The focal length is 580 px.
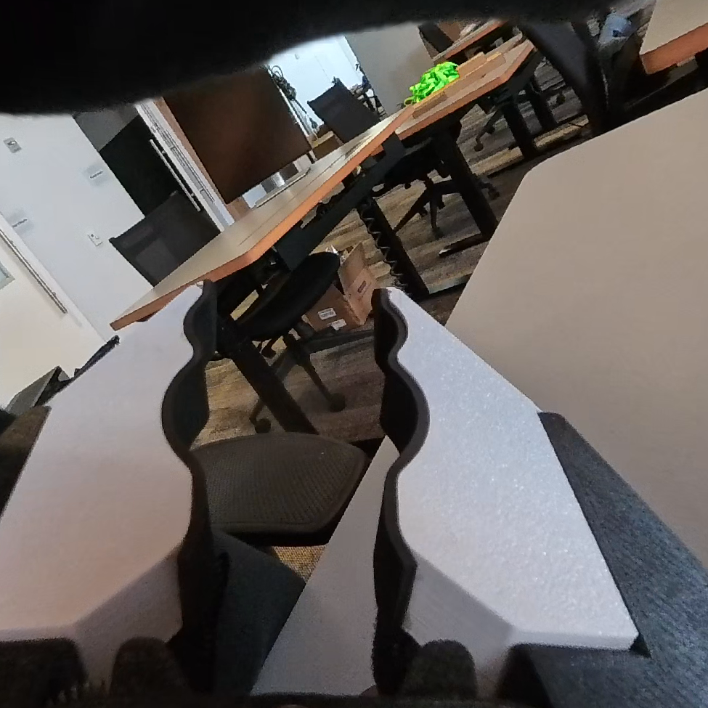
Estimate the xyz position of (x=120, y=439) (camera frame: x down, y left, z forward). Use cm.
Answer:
(1.2, 3.5, 8.4)

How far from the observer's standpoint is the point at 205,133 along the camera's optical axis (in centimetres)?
231.0

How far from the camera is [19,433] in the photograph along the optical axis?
83mm

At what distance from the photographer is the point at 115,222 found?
441.2cm

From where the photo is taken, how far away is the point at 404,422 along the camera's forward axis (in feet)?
0.331

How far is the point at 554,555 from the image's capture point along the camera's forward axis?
0.248ft

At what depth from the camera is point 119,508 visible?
7.4 centimetres

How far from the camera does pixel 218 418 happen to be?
2849 millimetres

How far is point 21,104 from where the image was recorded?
0.063 meters

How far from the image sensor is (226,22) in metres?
0.058
